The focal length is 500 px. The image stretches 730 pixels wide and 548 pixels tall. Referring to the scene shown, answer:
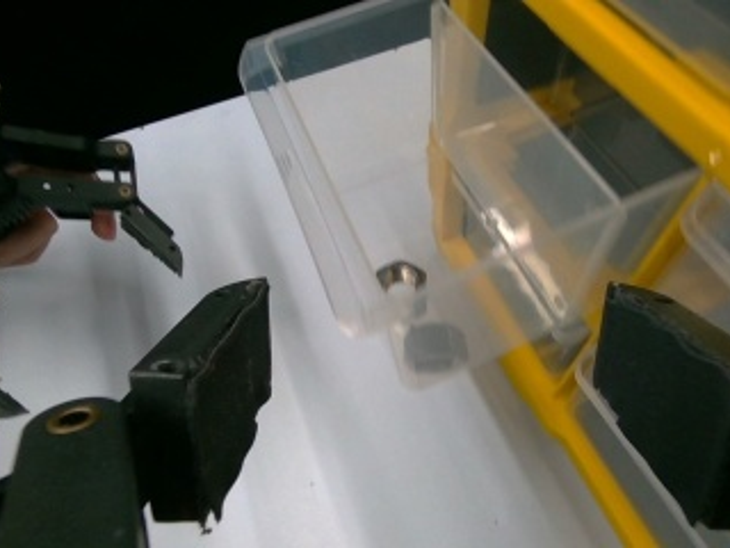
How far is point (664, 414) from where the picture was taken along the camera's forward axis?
0.255ft

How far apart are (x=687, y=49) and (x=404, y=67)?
0.113 m

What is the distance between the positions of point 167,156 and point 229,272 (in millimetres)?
138

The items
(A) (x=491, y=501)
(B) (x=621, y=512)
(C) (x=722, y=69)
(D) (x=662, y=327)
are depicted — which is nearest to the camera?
(D) (x=662, y=327)

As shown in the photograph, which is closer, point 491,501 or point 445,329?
point 445,329

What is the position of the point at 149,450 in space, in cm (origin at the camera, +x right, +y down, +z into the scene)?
(-3.0, 2.4, 6.9)

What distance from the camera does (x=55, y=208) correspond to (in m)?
0.244

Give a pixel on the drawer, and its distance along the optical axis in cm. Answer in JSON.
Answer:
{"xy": [359, 172], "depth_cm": 24.5}

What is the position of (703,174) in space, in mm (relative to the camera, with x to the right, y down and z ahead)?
(86, -25, 121)

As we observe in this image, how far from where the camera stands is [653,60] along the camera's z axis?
126mm

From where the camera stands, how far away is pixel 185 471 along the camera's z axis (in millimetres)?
69

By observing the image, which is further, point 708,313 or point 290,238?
point 290,238

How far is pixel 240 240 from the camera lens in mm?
380

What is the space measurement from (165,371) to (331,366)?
0.846ft

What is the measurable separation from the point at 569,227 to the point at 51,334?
353mm

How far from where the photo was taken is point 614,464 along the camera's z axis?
247 millimetres

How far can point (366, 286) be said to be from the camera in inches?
4.93

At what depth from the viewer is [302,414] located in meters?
0.307
